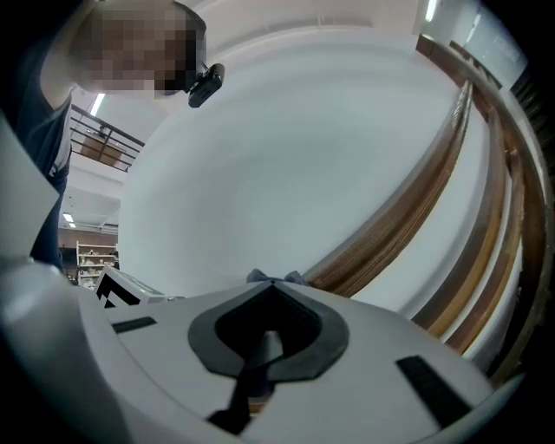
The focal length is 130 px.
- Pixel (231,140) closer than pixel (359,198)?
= no
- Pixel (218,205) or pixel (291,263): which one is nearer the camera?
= pixel (291,263)
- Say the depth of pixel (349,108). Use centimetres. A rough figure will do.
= 25
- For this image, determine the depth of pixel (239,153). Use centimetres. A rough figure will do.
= 31
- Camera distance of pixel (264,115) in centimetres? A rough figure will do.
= 30
